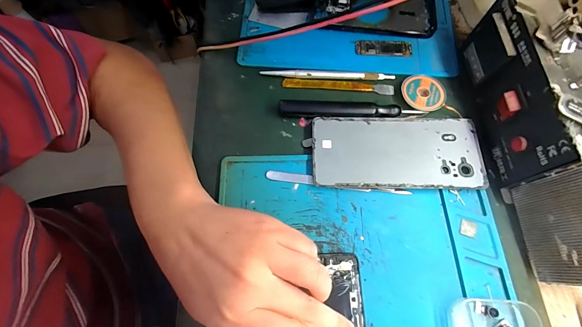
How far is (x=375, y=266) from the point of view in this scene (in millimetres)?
239

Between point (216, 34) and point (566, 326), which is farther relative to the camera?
point (216, 34)

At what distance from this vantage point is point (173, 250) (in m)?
0.193

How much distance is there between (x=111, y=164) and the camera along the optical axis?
58.2 cm

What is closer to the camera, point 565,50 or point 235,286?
point 235,286

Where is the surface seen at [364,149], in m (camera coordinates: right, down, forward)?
(0.071, -0.013, 0.271)

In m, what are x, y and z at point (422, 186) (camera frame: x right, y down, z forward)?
(0.121, 0.021, 0.257)

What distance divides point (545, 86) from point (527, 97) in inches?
0.62

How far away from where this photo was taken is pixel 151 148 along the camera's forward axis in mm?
229

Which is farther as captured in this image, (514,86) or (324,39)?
(324,39)

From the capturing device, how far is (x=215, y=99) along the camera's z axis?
0.992ft

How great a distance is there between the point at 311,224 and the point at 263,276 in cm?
8.5

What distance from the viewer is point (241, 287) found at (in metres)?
0.170

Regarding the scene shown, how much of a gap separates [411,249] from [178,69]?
4.134 ft

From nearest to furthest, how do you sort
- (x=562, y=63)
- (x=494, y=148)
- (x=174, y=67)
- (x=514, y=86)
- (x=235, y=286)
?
1. (x=235, y=286)
2. (x=562, y=63)
3. (x=514, y=86)
4. (x=494, y=148)
5. (x=174, y=67)

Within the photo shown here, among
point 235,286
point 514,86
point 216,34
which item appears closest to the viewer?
point 235,286

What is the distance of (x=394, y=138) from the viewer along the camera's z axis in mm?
275

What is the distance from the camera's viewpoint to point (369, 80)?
0.305 m

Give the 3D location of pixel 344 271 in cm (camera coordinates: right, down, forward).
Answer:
(4.5, 9.0, 23.2)

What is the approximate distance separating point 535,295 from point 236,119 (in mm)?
312

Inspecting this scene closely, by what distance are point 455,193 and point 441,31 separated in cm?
19.2

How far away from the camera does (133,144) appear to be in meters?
0.226
